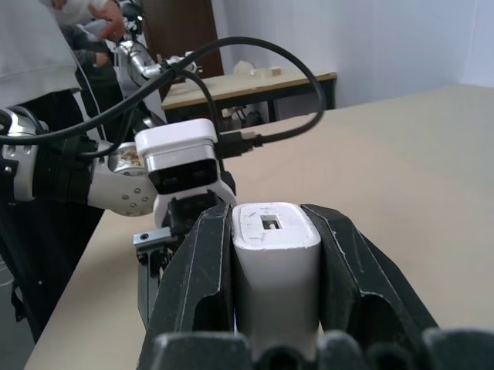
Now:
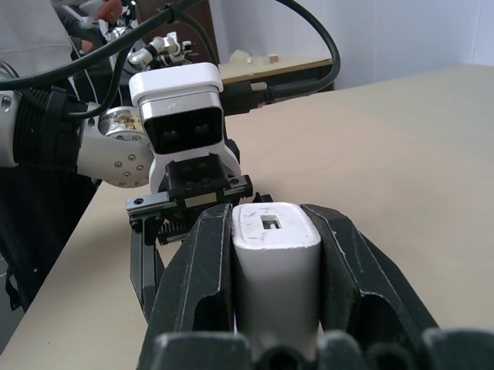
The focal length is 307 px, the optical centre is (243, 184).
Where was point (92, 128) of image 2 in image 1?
[102, 165]
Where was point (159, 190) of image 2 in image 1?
[162, 225]
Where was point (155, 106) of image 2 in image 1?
[157, 160]
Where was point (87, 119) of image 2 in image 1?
[98, 158]
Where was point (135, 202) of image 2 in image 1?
[141, 237]
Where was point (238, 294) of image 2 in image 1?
on the gripper
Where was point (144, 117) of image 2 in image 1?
[149, 169]
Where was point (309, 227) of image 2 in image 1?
on the gripper
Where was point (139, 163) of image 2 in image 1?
[144, 195]
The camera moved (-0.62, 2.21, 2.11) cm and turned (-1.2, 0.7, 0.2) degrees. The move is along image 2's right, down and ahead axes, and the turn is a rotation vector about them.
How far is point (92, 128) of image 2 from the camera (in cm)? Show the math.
Same point in image 1: (102, 165)
Lens distortion: small
Without the rotation = (102, 165) rotated by (1.2, -0.7, -0.2) degrees = (97, 159)
Shift in y = 159 - 128 = 31 px
Pixels from centre = 159 - 184 = -25 px
Depth = (focal length · move down - pixels from centre · move ahead) / shift = (307 · 2.21 - (-25) · 2.11) / 31 = (678.47 - (-52.75)) / 31 = 731.22 / 31 = 23.6 cm
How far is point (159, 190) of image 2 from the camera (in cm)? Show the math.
Same point in image 1: (162, 225)
Lens distortion: small
Without the rotation = (162, 225) rotated by (1.2, -0.7, -0.2) degrees = (158, 219)
Shift in y = 219 - 190 = 29 px
Pixels from centre = 219 - 184 = 35 px
Depth = (focal length · move down - pixels from centre · move ahead) / shift = (307 · 2.21 - 35 · 2.11) / 29 = (678.47 - 73.85) / 29 = 604.62 / 29 = 20.8 cm
